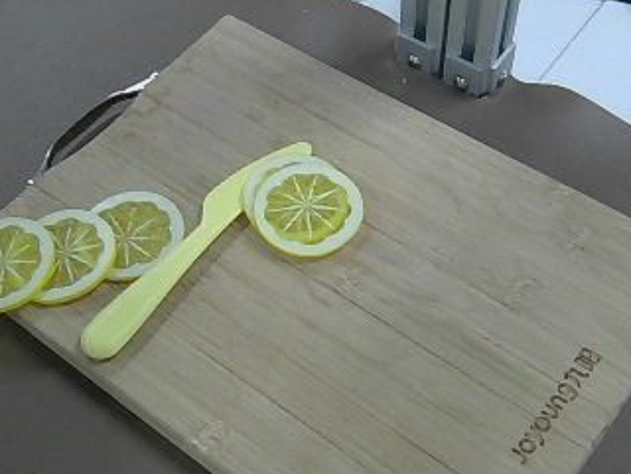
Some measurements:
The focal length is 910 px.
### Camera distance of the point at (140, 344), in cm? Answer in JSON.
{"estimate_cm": 45.1}

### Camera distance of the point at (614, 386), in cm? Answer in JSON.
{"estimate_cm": 42.9}

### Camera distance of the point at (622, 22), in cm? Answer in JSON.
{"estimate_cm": 74.8}

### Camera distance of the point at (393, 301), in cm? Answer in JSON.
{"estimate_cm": 46.1}

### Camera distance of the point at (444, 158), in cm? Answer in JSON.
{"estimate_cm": 51.5}

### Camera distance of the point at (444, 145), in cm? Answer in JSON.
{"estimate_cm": 52.1}

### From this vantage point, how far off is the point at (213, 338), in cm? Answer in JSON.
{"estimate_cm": 45.2}

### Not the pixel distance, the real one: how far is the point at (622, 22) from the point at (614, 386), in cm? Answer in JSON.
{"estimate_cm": 41.3}

